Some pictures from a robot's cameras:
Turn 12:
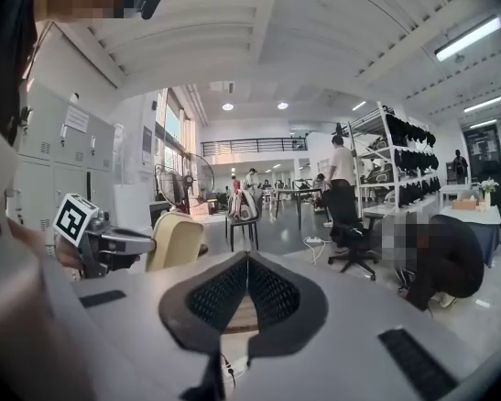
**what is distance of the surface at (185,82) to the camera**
1.37 meters

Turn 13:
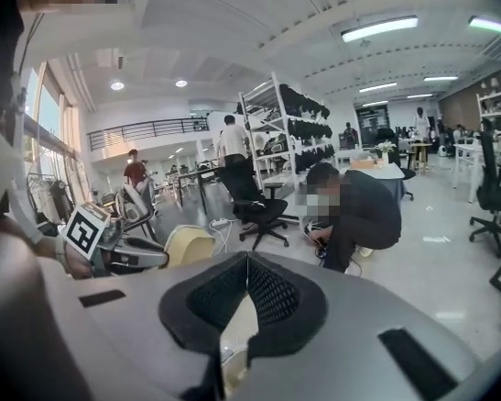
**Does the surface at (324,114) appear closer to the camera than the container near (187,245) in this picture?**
no

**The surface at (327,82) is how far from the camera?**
2.95 meters

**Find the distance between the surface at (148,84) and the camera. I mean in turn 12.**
1.25 meters

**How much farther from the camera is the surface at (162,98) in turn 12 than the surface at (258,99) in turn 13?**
1.38 meters

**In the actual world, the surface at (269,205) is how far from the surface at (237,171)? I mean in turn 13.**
0.57 meters

